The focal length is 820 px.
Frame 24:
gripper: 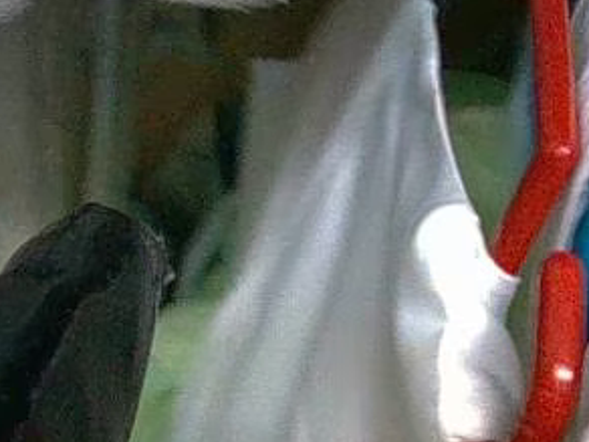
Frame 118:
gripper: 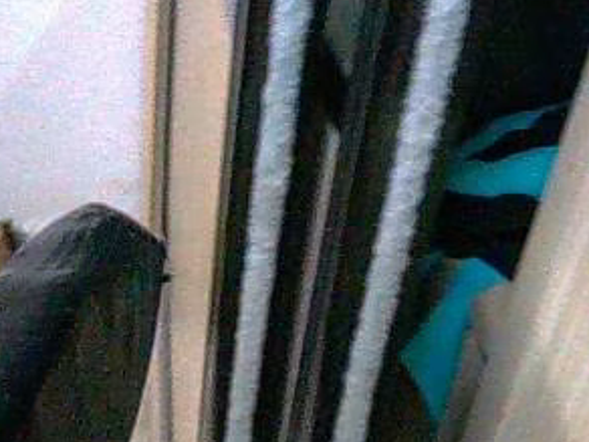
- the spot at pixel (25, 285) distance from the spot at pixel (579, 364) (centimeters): 38.7
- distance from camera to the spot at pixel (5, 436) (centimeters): 6.2
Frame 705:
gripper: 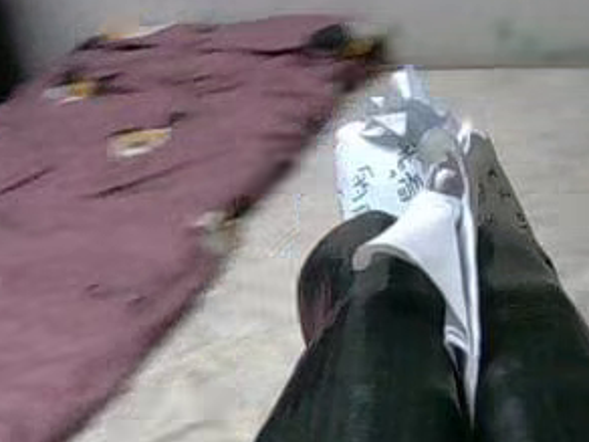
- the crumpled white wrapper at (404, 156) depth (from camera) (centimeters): 10.6
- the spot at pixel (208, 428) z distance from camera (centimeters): 69.6
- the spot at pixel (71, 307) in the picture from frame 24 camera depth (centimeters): 7.5
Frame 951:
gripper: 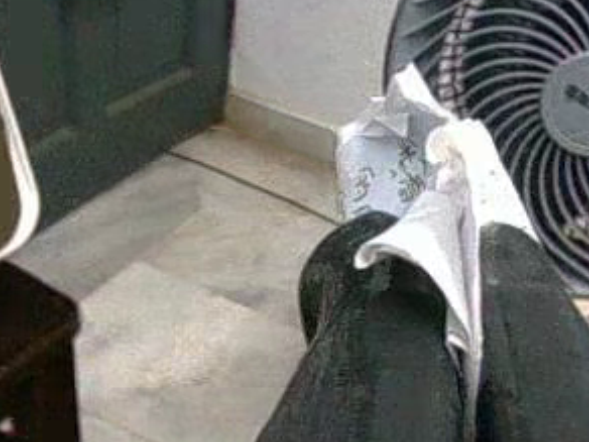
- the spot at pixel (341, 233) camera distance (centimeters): 9.6
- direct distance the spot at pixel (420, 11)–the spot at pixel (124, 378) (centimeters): 79.9
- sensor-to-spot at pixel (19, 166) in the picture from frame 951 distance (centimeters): 52.5
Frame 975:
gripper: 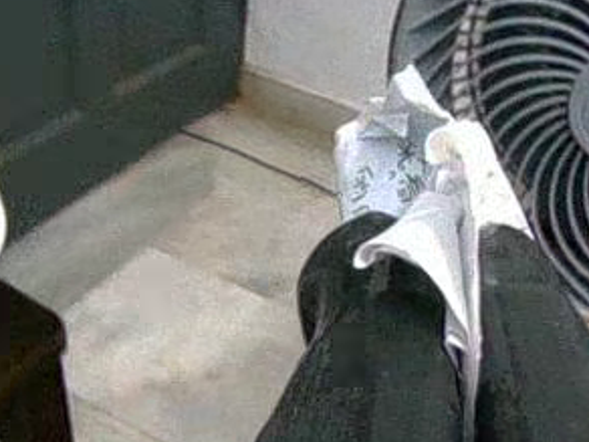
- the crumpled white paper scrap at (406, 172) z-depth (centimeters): 10.9
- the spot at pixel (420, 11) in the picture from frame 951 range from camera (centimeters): 48.2
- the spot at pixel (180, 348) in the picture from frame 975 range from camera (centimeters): 114.0
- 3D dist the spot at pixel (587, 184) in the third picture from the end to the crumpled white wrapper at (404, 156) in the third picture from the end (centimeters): 88.3
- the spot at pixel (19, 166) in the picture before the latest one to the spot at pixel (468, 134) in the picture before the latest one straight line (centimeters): 46.4
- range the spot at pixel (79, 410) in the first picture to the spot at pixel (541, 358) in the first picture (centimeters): 6.0
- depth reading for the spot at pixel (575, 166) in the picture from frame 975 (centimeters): 41.5
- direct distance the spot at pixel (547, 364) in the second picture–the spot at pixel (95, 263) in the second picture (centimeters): 37.0
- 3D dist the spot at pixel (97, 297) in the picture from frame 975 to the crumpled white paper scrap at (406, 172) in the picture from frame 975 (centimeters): 113.7
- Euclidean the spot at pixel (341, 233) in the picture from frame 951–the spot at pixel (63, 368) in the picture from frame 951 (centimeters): 59.6
